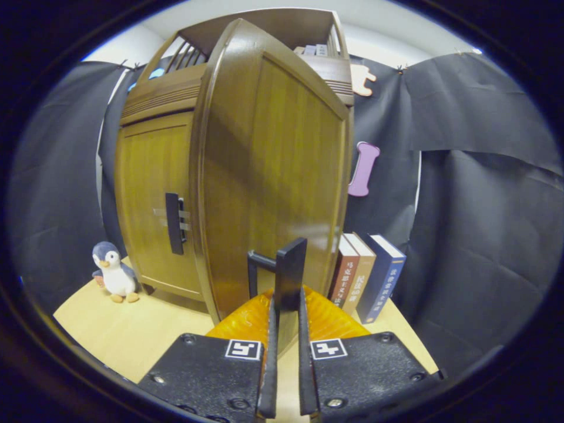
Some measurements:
Input: Does pixel <443, 185> lie beyond 30 centimeters of the camera?
Output: yes
Input: What distance separates pixel <403, 308> from the camera?
Output: 78.0 centimeters
Input: Which lies at a shorter distance from the camera: pixel <147, 217> or pixel <169, 193>?
Output: pixel <169, 193>
Input: So which is further, pixel <158, 145> or pixel <258, 331>?
Output: pixel <158, 145>
Input: does pixel <214, 108> exceed 17 centimeters in distance from the camera
Output: no
Input: If I drew a straight line from pixel <443, 185> to pixel <214, 108>, how long would it be?
Output: 95.8 centimeters
